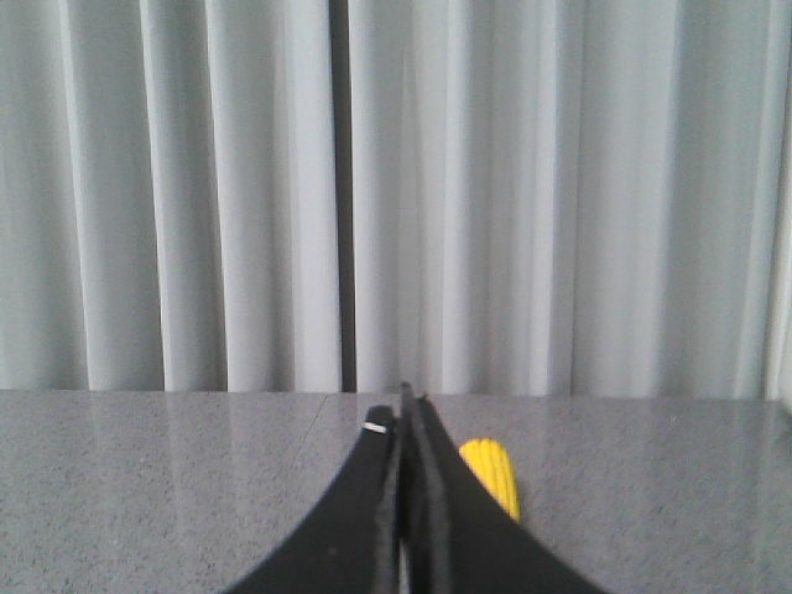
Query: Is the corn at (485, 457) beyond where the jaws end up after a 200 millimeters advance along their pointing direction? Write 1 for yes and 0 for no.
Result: 1
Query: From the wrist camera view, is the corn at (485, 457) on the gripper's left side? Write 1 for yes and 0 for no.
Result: 0
